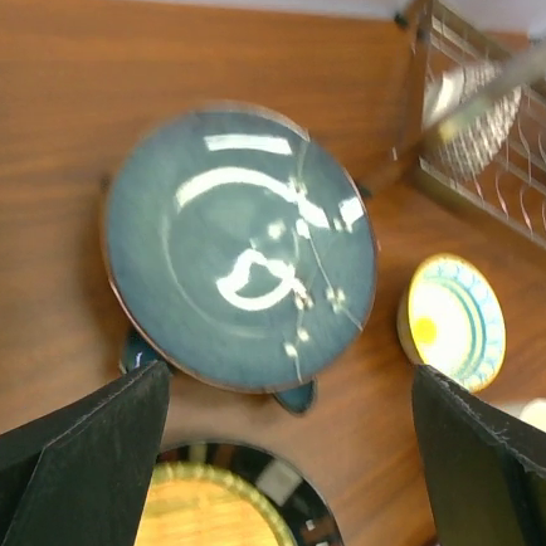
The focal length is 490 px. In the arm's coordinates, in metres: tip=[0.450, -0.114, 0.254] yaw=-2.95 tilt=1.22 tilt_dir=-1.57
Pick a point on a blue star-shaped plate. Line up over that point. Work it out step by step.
Blue star-shaped plate: at (297, 396)
Spot straight below the gripper: (143, 423)
Gap right in the image ≈ 0.103 m
Gap up in the image ≈ 0.021 m
Image right, in the arm's axes = (cos(yaw), sin(yaw)) = (cos(-2.95), sin(-2.95)) = (-0.982, -0.190)
Image up, in the arm's axes = (-sin(yaw), cos(yaw)) = (0.190, -0.982)
Move = gap right · image right + gap up · image up = 0.103 · (-0.982, -0.190) + 0.021 · (0.190, -0.982) = (-0.097, -0.040) m
New position = tip + move = (0.450, -0.114) + (-0.097, -0.040) = (0.353, -0.154) m
Length of the move = √((-0.097)² + (-0.040)²) = 0.105 m
Lined up before moving (within 0.02 m)? 0.105 ≥ 0.02, so no
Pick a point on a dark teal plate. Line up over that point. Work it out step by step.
Dark teal plate: at (239, 250)
Spot straight below the gripper: (143, 423)
Gap right in the image ≈ 0.048 m
Gap up in the image ≈ 0.124 m
Image right, in the arm's axes = (cos(yaw), sin(yaw)) = (cos(-2.95), sin(-2.95)) = (-0.982, -0.190)
Image up, in the arm's axes = (-sin(yaw), cos(yaw)) = (0.190, -0.982)
Move = gap right · image right + gap up · image up = 0.048 · (-0.982, -0.190) + 0.124 · (0.190, -0.982) = (-0.024, -0.131) m
New position = tip + move = (0.450, -0.114) + (-0.024, -0.131) = (0.426, -0.245) m
Length of the move = √((-0.024)² + (-0.131)²) = 0.133 m
Lined up before moving (within 0.02 m)? 0.133 ≥ 0.02, so no
